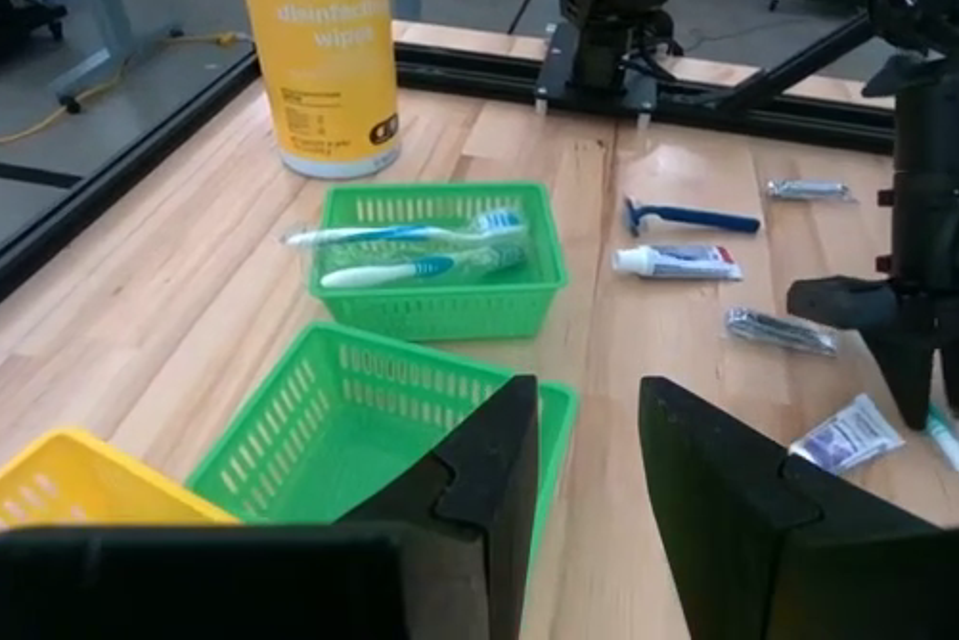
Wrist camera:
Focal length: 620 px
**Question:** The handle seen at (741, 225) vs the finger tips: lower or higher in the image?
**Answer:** higher

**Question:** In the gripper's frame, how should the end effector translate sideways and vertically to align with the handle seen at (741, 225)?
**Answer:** right: 15.9 cm / down: 6.1 cm

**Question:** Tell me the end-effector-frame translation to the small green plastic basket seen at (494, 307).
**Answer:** left: 3.6 cm / down: 8.0 cm / forward: 26.4 cm

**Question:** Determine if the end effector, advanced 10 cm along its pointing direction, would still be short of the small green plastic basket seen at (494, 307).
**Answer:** yes

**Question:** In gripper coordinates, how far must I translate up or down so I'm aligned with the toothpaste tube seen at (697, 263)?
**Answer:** down: 7.8 cm

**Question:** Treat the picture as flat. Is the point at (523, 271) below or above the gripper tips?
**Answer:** above

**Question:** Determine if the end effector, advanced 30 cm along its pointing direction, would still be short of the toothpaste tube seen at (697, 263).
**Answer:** yes

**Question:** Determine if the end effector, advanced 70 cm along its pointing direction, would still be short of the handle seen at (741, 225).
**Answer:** no

